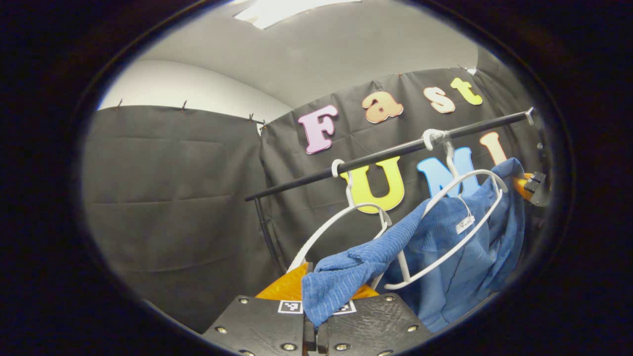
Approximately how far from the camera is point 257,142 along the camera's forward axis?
45.43 inches

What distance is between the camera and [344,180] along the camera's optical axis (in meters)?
0.823

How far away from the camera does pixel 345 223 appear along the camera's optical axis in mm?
745

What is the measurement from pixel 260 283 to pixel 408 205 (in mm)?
923

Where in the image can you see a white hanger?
(443, 260)

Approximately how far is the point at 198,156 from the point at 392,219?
113.5 cm

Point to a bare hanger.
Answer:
(324, 227)

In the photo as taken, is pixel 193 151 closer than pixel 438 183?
No

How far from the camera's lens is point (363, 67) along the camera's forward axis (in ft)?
5.495

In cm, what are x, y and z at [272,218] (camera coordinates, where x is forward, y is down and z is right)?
(95.2, 27.2, -27.2)

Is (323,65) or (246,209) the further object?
(323,65)

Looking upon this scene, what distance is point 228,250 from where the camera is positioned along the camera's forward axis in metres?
0.656

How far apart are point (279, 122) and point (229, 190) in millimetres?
698

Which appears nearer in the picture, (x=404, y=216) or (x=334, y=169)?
(x=334, y=169)

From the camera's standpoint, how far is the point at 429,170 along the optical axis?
2.101 feet

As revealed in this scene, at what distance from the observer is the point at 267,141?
112.8cm

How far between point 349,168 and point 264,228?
1.000 ft

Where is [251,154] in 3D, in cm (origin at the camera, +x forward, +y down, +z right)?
(106.3, -21.8, -46.0)

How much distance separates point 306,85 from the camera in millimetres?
2125
